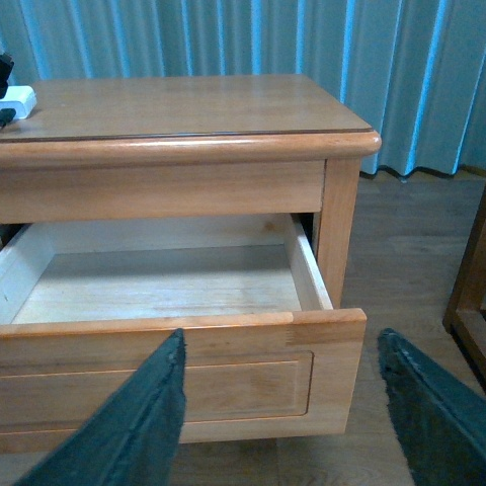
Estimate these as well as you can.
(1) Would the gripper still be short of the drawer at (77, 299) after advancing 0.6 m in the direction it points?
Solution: no
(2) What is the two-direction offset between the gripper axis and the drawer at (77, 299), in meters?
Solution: left by 0.212 m, then down by 0.230 m
